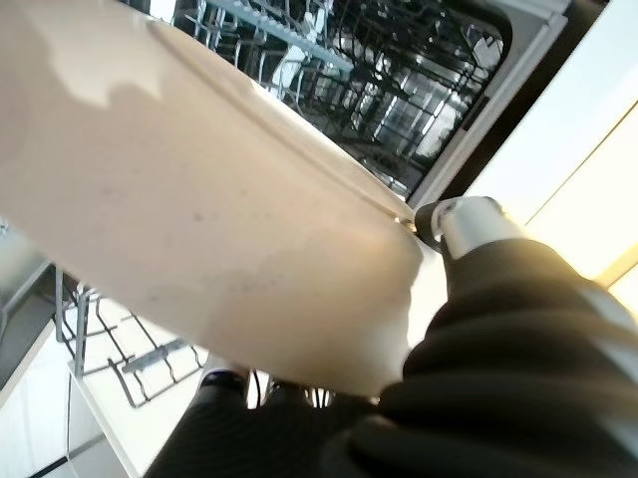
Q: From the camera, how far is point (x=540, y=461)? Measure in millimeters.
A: 39
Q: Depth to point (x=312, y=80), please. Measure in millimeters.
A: 401
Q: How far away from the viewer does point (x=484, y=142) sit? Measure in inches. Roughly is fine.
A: 11
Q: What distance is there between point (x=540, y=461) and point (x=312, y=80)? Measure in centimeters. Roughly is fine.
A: 44
